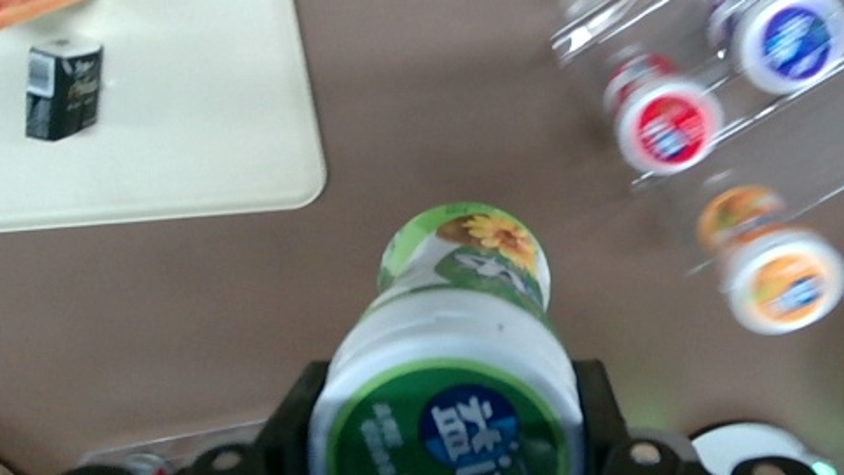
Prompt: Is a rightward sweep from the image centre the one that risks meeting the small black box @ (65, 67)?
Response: no

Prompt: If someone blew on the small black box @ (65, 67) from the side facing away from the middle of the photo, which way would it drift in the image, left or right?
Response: right

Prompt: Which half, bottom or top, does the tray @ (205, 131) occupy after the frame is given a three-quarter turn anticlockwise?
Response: top

